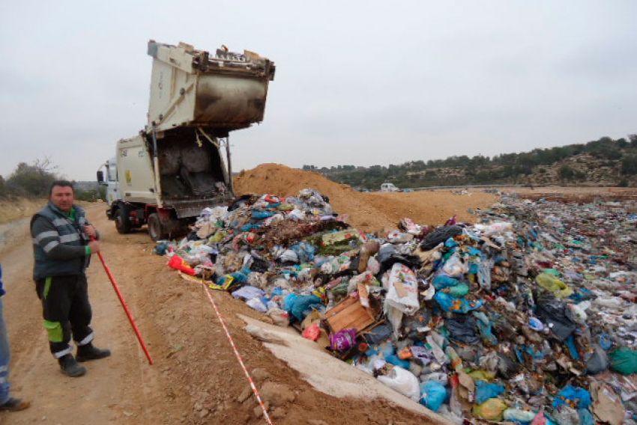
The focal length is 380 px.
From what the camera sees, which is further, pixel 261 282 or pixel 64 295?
pixel 261 282

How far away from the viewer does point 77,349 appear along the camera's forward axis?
3.51 m

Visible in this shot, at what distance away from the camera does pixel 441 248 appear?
17.0 ft

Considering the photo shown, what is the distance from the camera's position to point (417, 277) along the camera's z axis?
4.83m

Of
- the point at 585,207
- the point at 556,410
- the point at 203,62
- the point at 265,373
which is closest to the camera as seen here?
the point at 265,373

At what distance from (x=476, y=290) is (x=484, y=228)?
71.3 inches

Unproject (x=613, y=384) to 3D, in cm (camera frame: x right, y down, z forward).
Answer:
(312, 183, 400)

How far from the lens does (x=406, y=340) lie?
4.25 m

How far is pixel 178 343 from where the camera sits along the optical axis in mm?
3777

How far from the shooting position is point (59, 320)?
3.13m

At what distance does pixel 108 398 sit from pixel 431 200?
1542 cm

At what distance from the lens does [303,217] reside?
26.1 ft

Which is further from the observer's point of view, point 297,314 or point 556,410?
point 297,314

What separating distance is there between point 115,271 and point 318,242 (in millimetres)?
3689

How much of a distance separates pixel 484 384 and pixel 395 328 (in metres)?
1.03

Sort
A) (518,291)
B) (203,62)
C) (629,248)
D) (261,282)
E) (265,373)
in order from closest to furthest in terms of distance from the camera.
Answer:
(265,373), (518,291), (261,282), (203,62), (629,248)

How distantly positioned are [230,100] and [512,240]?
6.04 m

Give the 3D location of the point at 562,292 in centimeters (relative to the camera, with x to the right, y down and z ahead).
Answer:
(356, 117, 554)

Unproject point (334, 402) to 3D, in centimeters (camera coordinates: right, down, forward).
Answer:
(12, 142, 282)

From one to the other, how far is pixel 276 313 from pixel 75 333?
7.60 feet

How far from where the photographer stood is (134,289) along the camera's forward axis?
572 cm

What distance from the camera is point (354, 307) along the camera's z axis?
461 cm

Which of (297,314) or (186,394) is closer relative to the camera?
(186,394)
